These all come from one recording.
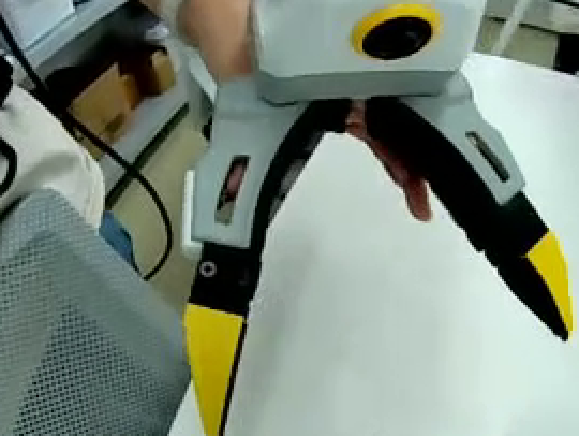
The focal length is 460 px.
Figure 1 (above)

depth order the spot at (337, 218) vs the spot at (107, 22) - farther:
The spot at (107, 22).
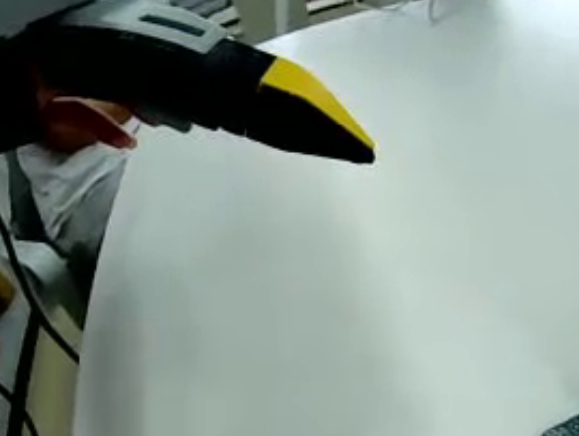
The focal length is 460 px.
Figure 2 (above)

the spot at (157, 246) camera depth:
26 cm.
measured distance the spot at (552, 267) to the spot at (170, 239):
20 cm.
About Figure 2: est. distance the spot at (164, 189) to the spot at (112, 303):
10 cm.
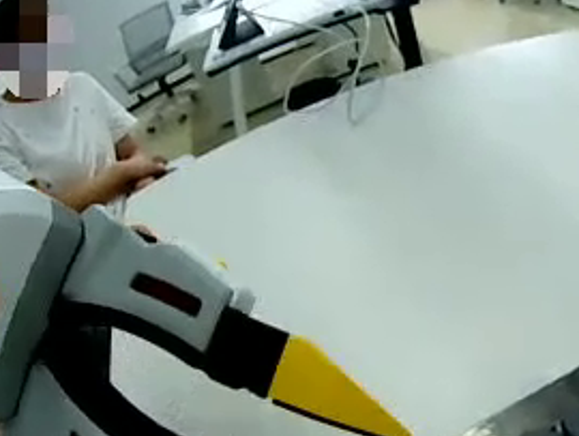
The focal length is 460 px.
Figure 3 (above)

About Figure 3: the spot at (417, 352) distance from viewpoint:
26 cm.
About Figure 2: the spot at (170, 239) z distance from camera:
26 cm.
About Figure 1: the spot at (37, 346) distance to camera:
24 cm.
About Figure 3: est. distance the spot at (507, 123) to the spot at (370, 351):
30 cm.
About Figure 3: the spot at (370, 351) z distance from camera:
28 cm.
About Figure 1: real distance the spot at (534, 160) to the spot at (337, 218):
20 cm.
